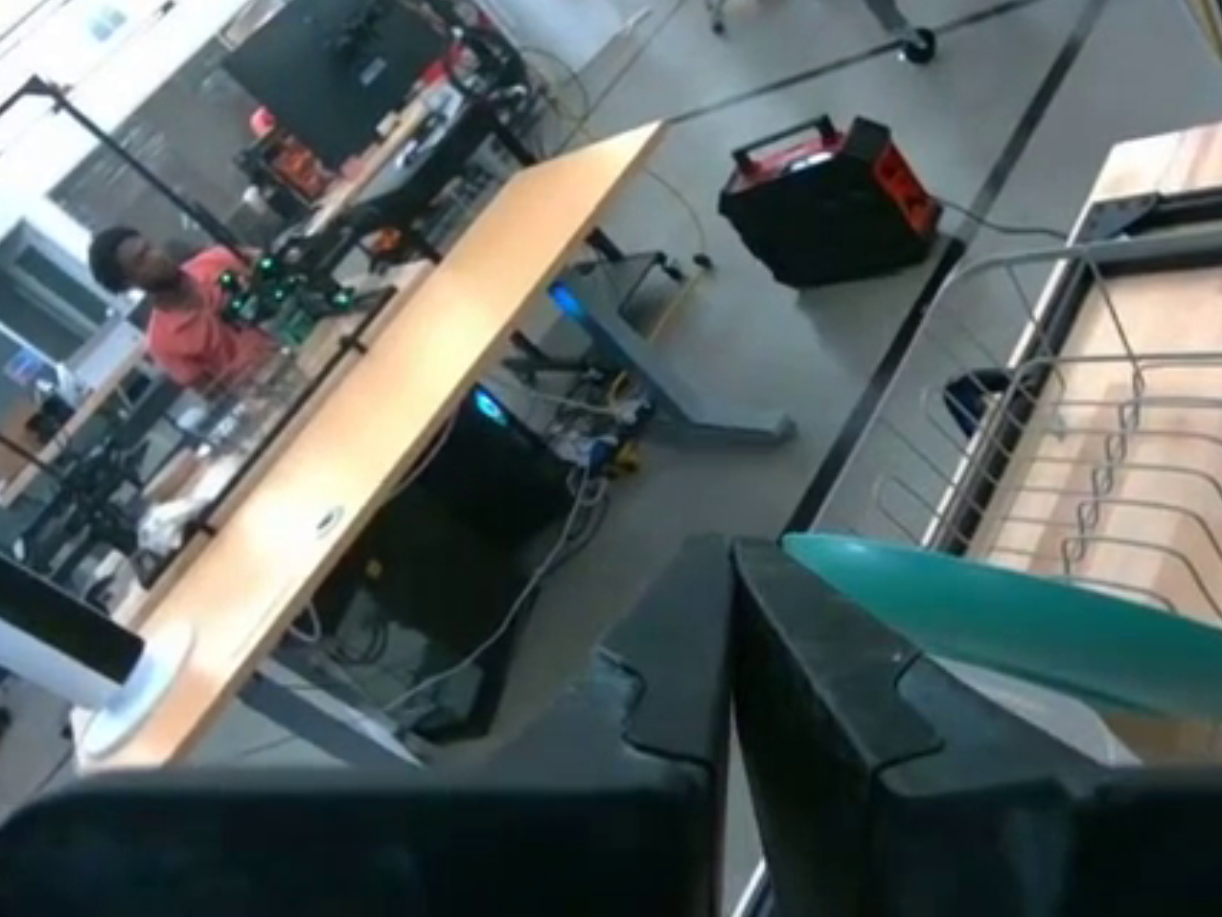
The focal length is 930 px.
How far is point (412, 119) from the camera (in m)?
2.916
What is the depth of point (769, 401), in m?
2.553
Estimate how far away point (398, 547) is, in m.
2.374
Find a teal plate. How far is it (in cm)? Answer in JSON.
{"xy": [1105, 648], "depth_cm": 39.2}
